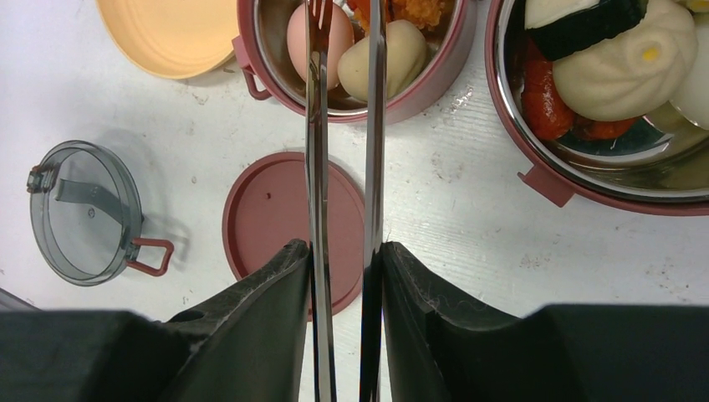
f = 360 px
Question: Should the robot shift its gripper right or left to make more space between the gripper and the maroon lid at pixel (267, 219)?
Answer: Right

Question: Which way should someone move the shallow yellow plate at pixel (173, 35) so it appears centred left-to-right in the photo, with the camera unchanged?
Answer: Right

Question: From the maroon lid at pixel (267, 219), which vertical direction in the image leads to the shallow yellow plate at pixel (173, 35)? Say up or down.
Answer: Up

